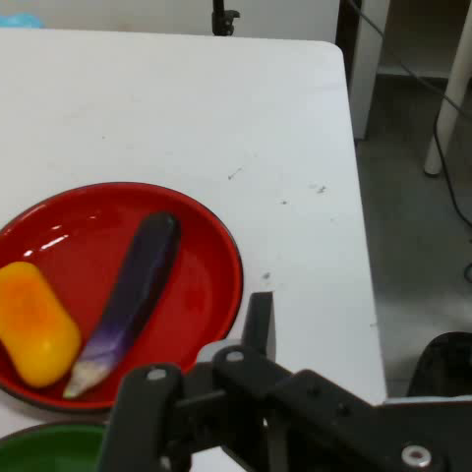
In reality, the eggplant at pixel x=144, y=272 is thirty-seven millimetres wide.
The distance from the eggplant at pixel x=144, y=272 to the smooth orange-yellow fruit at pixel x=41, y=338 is ninety-seven millimetres.
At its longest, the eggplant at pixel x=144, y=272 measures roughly one hundred seventy-three millimetres.
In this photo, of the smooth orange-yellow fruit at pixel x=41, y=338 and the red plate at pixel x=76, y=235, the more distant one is the red plate.
